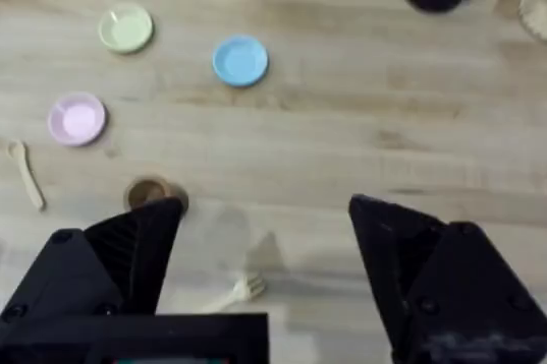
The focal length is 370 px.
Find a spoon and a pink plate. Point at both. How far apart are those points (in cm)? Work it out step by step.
Spoon: pixel (16, 148), depth ≈ 52.2 cm
Pink plate: pixel (77, 113), depth ≈ 52.7 cm
Gap in the image plane ≈ 9.8 cm
Depth gap = 52.7 - 52.2 = 0.5 cm
Distance = √(gap in the image plane² + depth gap²) = √(9.8² + 0.5²) = 9.8 cm
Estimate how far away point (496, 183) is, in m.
0.491
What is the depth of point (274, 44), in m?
0.550
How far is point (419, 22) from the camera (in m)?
0.552
